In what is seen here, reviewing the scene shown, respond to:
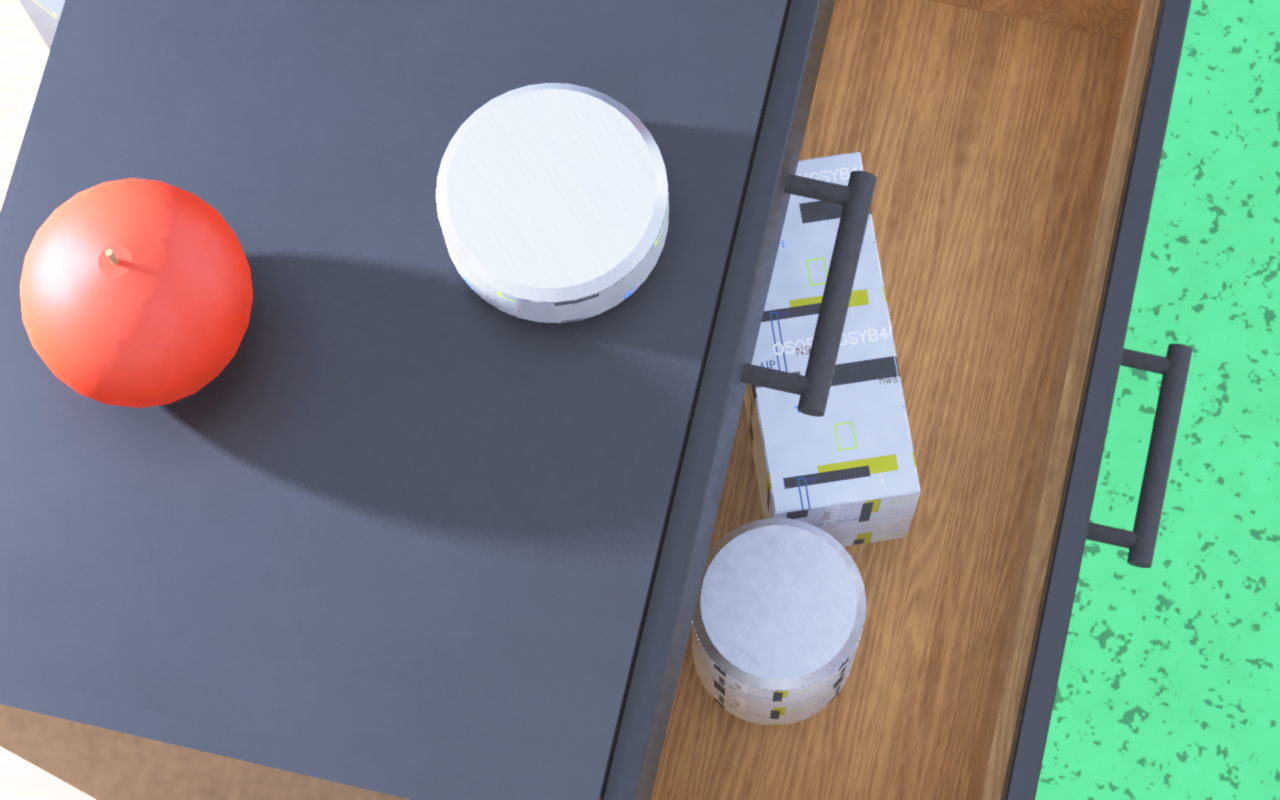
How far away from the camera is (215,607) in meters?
1.005

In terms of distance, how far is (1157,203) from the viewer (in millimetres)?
2204

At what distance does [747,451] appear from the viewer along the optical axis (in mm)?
1291

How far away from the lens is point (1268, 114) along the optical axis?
222.1 cm

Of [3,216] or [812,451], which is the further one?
[812,451]

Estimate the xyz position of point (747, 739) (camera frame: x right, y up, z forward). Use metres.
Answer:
(0.049, -0.155, 1.256)

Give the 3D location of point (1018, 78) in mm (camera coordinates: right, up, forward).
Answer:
(183, 156, 1336)

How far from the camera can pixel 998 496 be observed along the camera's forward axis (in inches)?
50.50

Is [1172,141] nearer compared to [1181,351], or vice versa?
[1181,351]

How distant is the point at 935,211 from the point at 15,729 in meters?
0.503

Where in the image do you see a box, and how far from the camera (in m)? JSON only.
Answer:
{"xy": [865, 415], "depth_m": 1.198}

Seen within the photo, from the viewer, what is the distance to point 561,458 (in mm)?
1017

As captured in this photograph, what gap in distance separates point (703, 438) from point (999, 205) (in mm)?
343

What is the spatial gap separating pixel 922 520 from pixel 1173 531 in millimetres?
900

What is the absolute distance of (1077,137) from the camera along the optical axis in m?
1.328

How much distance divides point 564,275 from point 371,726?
0.580ft

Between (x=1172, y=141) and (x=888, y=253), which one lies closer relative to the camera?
(x=888, y=253)

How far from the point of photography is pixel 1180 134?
7.279 ft
